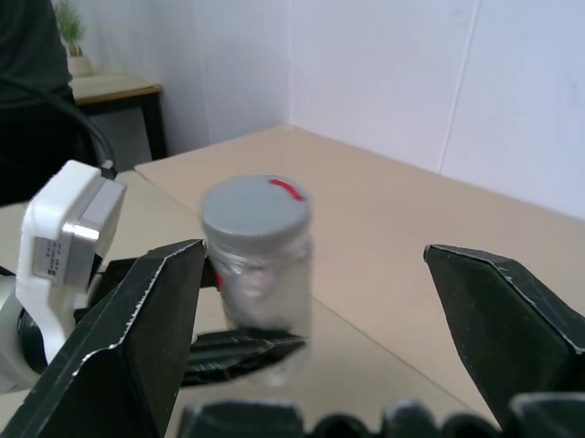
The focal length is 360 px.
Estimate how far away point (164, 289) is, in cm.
7.2
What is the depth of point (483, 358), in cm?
7.6
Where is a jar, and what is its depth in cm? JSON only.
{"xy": [260, 268], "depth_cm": 14.7}
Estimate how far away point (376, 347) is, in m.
0.340
